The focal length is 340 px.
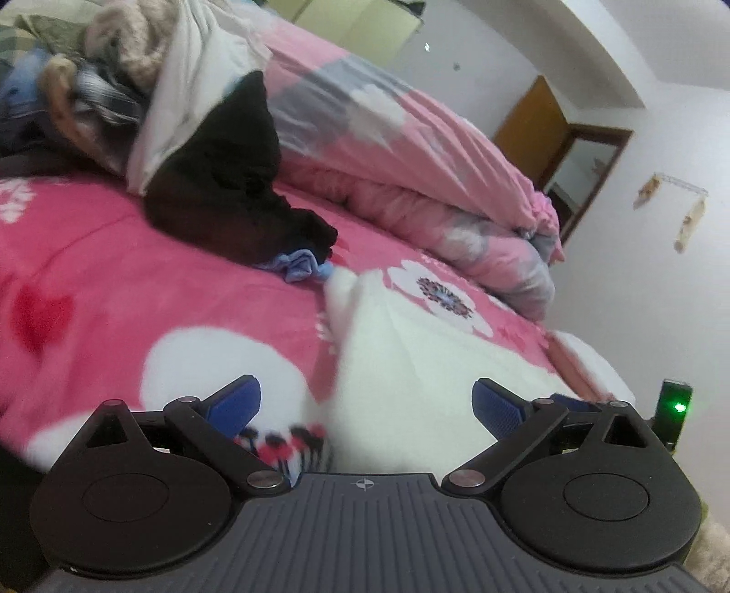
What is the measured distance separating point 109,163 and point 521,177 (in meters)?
0.92

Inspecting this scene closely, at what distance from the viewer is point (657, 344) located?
1202 mm

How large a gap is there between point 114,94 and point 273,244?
0.21 meters

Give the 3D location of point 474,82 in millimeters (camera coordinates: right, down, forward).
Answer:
(890, -1797, 2297)

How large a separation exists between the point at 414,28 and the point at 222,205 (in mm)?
2323

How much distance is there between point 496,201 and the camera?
2.666ft

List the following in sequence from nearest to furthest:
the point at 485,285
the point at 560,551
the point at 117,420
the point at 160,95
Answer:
the point at 560,551
the point at 117,420
the point at 160,95
the point at 485,285

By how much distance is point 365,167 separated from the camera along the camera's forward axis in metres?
0.65

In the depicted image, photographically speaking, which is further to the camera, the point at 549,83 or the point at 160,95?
the point at 549,83

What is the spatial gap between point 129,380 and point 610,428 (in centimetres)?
18.8

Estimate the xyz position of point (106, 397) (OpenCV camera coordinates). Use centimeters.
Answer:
(-11.5, 4.4, 11.5)

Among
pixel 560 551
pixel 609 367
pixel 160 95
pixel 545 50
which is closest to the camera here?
pixel 560 551

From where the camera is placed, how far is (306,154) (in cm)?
58.3

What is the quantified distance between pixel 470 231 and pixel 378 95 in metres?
0.43

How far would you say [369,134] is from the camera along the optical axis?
58.8 centimetres

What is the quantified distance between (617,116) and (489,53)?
1192 millimetres

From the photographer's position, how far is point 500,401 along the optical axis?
113mm

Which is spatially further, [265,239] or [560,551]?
[265,239]

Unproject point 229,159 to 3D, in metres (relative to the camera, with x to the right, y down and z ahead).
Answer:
(-0.139, -0.143, 0.307)

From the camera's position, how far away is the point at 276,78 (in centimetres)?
47.6

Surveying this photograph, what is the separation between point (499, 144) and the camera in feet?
7.43

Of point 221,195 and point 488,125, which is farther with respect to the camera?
point 488,125

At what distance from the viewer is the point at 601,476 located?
0.170 feet
